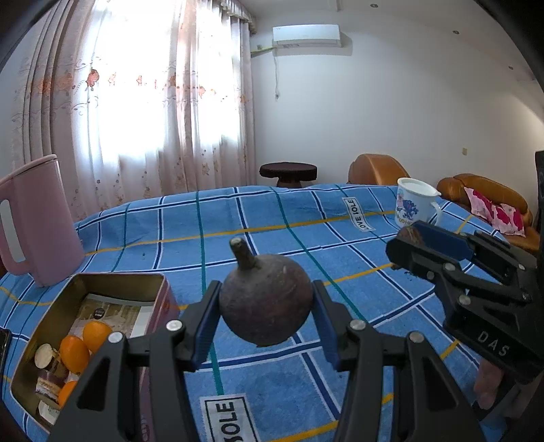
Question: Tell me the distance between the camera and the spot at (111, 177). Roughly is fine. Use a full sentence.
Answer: In camera coordinates, the spot at (111, 177) has a depth of 833 mm.

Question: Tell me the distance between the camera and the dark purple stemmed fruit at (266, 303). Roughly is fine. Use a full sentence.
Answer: In camera coordinates, the dark purple stemmed fruit at (266, 303) has a depth of 86 mm.

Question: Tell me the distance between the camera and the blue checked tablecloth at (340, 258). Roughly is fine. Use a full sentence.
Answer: In camera coordinates, the blue checked tablecloth at (340, 258) has a depth of 291 mm.

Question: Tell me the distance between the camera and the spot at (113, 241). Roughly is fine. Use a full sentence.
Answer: In camera coordinates, the spot at (113, 241) has a depth of 328 mm.

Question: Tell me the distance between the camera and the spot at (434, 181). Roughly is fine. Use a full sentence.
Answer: In camera coordinates, the spot at (434, 181) has a depth of 1966 mm.

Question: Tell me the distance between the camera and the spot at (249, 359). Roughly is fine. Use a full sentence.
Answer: In camera coordinates, the spot at (249, 359) has a depth of 157 mm.

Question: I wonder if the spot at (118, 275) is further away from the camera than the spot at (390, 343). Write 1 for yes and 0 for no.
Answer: 1

